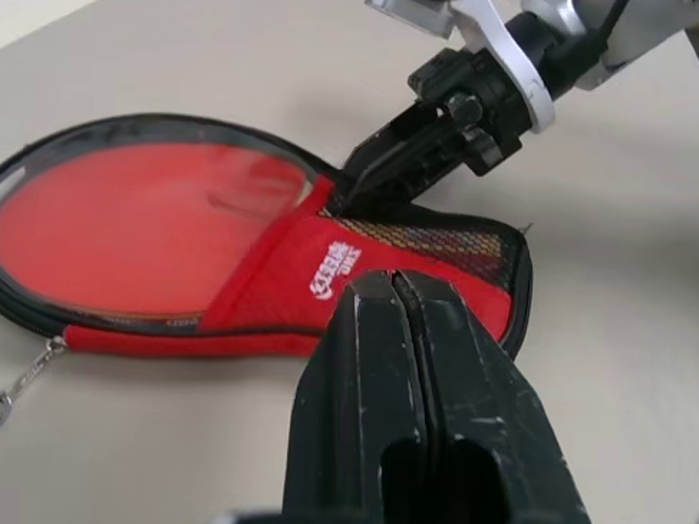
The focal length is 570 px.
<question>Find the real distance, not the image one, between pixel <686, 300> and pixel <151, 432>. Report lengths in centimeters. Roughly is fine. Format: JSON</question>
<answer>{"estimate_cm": 25}</answer>
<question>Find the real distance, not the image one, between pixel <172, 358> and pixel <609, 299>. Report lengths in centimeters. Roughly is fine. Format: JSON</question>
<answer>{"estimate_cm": 20}</answer>
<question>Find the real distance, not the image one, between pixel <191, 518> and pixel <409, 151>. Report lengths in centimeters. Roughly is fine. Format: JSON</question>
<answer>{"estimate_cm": 18}</answer>
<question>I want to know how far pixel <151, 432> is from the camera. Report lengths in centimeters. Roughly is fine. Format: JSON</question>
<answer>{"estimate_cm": 21}</answer>
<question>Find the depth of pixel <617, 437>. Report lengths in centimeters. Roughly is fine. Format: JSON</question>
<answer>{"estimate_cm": 22}</answer>
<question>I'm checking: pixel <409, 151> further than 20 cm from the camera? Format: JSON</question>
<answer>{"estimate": true}</answer>
